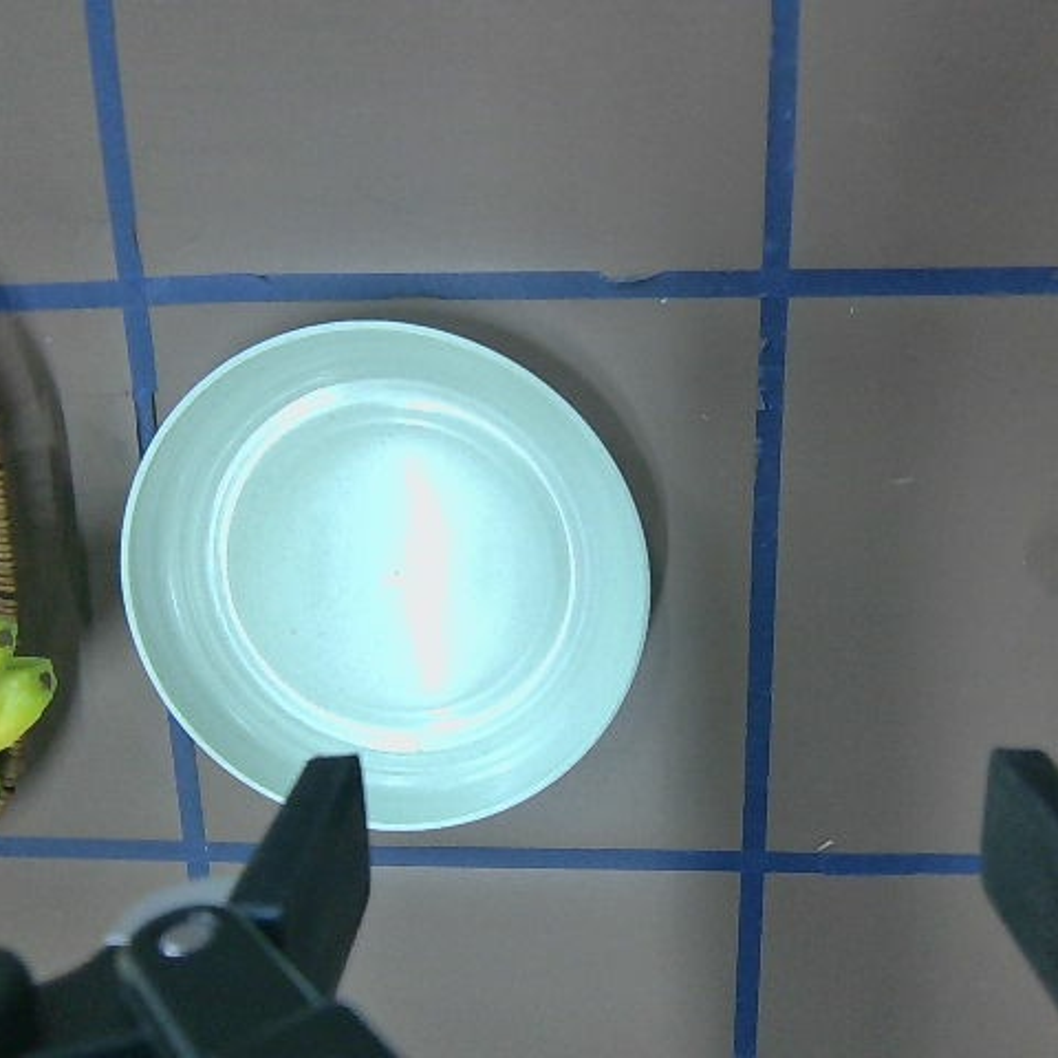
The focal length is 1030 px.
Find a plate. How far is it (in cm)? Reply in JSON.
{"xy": [384, 545], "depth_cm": 40.2}
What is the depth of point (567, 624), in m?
0.40
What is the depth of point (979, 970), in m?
0.44
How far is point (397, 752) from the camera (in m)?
0.42
